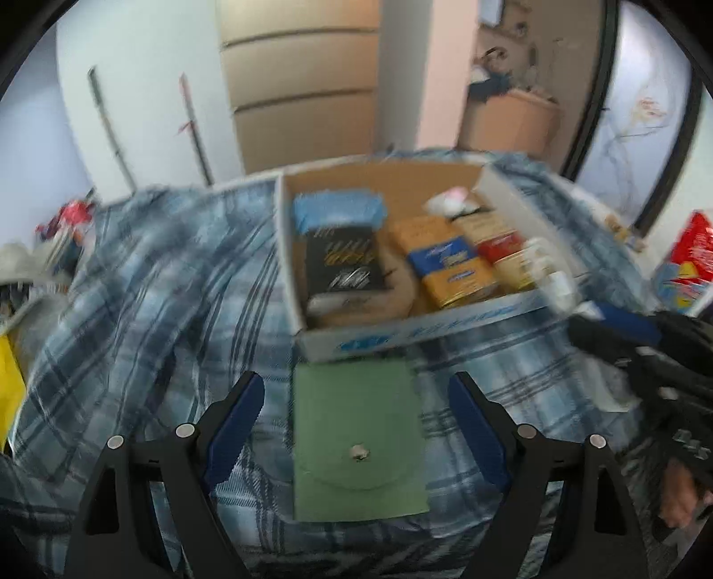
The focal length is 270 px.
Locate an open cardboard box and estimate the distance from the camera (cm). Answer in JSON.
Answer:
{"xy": [357, 343], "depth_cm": 15.5}

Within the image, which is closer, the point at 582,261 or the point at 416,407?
the point at 416,407

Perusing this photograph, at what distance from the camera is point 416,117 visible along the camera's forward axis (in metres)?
1.027

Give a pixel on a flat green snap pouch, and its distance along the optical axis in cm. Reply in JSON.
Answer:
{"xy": [357, 445], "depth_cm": 13.3}

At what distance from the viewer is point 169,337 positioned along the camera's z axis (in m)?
0.150

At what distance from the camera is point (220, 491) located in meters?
0.116

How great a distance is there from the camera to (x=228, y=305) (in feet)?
0.629

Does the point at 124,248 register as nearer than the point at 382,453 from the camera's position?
No

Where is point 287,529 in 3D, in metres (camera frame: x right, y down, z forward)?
(-0.037, 0.121, 0.104)

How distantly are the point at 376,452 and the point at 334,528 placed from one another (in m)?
0.050

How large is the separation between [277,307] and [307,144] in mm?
904

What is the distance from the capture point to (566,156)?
129.5 cm

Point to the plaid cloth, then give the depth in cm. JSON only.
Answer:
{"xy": [156, 311], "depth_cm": 16.1}

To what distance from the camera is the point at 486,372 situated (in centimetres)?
17.0

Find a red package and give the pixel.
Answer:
[690,254]

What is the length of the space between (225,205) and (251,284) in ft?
0.417

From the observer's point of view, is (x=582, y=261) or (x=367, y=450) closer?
(x=367, y=450)

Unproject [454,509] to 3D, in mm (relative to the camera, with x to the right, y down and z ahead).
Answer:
(54, 115, 111)

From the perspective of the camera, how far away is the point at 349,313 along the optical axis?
6.51 inches

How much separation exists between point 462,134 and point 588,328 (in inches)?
58.94

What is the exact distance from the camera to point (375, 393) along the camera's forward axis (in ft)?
0.500
